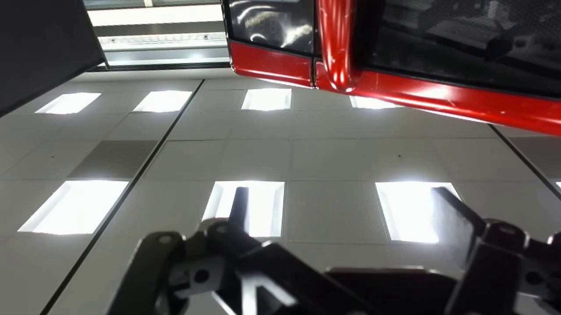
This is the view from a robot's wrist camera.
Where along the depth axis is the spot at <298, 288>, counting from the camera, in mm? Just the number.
81
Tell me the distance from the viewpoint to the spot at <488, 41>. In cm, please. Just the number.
21
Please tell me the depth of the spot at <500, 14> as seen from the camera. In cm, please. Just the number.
20
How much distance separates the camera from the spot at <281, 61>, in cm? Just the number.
30
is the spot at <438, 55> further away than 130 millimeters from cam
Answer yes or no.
Yes
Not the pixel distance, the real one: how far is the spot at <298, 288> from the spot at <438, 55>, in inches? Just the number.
8
